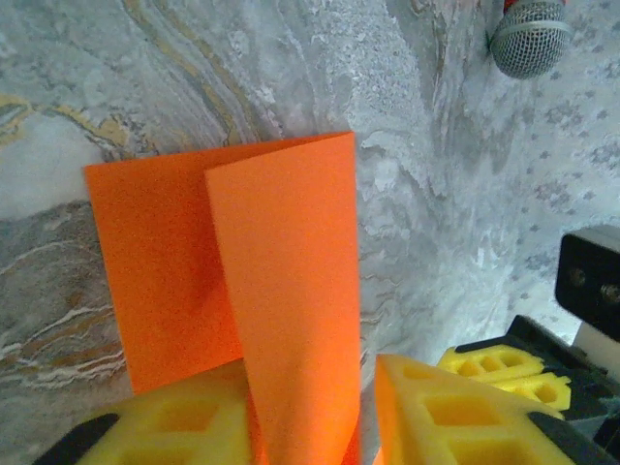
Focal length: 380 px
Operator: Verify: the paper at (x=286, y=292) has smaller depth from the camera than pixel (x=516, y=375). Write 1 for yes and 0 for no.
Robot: 1
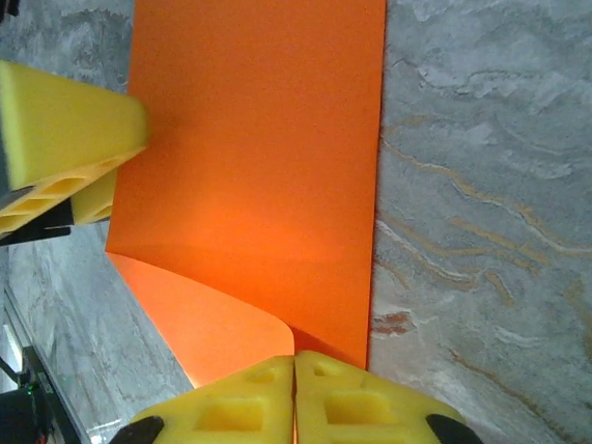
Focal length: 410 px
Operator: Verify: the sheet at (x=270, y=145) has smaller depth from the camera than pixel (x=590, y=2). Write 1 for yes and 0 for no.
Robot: 0
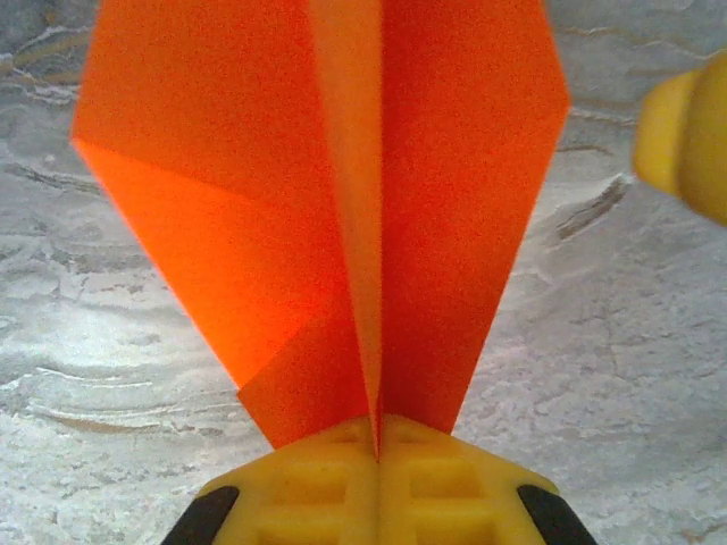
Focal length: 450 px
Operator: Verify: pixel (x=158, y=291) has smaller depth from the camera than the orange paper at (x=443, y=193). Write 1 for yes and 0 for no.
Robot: 0
